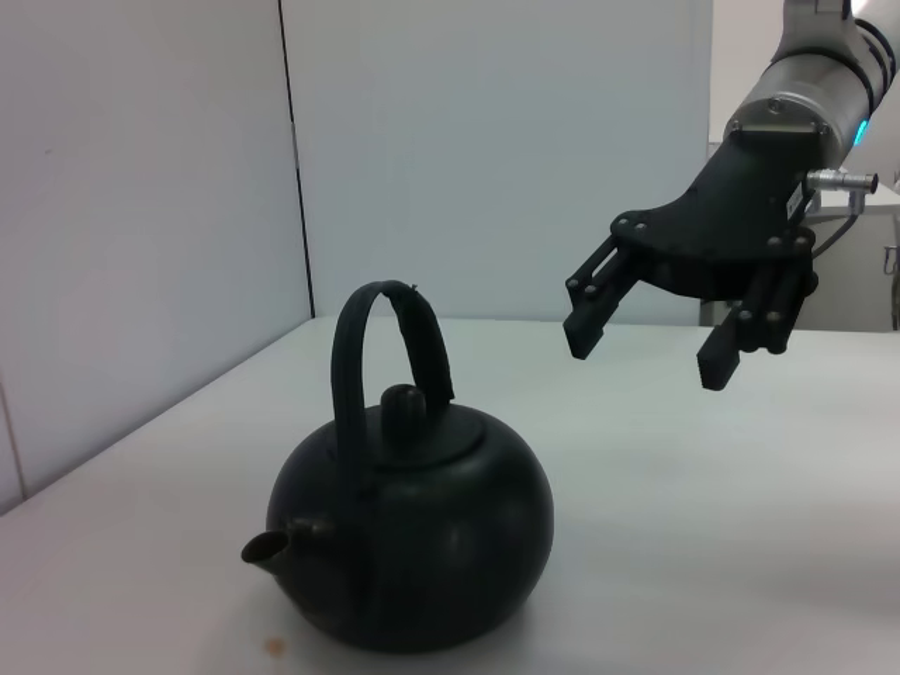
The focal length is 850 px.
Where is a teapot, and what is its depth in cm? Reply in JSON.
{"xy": [409, 540], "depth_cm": 35.0}
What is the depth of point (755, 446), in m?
0.556
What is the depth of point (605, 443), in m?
0.574
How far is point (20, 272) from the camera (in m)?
0.545
